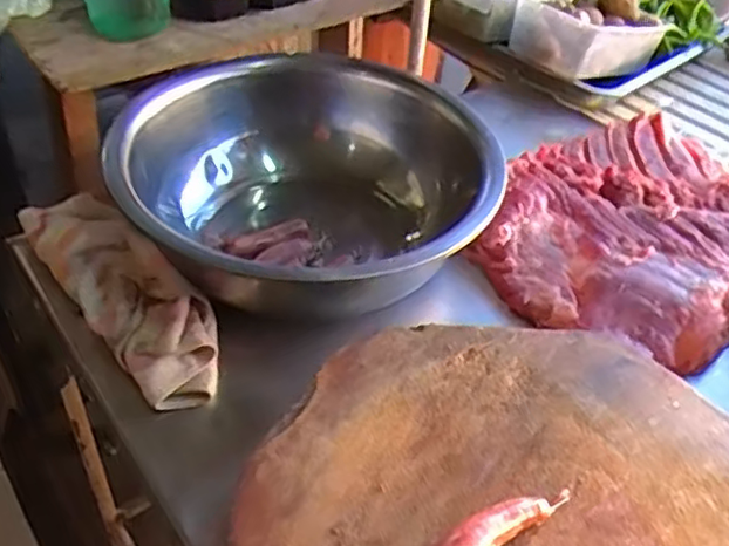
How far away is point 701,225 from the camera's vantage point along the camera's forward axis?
78.8 centimetres

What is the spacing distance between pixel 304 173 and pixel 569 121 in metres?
0.42

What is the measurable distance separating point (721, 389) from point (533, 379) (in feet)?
0.83

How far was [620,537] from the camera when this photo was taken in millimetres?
478

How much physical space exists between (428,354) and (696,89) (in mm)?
800

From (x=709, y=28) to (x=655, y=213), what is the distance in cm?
58.7

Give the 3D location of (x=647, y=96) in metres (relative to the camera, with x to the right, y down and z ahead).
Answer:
(0.407, -0.254, 1.091)

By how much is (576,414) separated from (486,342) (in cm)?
8.7

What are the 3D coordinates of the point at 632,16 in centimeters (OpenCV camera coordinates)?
(40.2, -38.5, 113.9)

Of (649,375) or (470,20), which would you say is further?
(470,20)

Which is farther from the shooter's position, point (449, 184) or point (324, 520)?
point (449, 184)

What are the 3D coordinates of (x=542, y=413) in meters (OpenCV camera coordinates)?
(0.129, 0.101, 0.549)

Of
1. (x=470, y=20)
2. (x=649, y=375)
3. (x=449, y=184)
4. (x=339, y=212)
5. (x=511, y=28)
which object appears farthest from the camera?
(x=470, y=20)

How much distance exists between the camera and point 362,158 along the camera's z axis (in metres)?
0.84

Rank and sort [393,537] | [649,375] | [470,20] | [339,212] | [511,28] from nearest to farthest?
[393,537], [649,375], [339,212], [511,28], [470,20]

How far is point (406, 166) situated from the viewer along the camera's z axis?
2.546 ft

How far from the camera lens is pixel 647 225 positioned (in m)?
0.79

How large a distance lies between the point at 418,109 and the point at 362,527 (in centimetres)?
44.4

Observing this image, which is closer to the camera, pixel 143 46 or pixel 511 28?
pixel 143 46

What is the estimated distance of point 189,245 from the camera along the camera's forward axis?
2.059 ft

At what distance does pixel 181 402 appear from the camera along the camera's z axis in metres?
0.64

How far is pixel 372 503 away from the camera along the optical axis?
48.4cm

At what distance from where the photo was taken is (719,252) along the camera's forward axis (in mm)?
765
